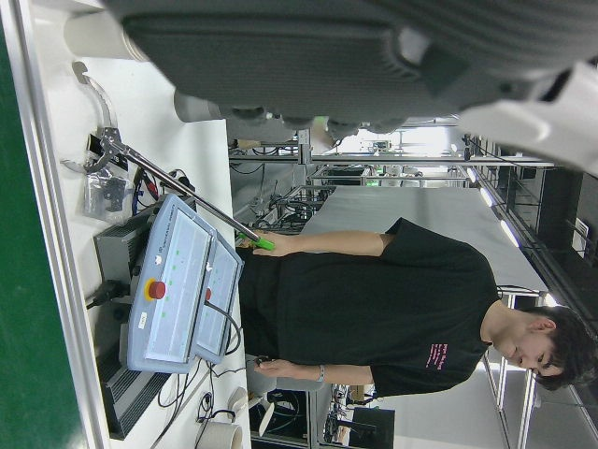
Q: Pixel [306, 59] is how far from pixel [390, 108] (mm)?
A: 25
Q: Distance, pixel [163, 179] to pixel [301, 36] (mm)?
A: 751
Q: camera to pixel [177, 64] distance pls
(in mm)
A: 92
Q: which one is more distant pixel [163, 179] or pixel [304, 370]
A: pixel [304, 370]
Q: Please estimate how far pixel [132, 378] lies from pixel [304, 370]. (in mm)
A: 630
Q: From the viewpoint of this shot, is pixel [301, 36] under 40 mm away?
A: No.
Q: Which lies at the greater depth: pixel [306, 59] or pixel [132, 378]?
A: pixel [132, 378]
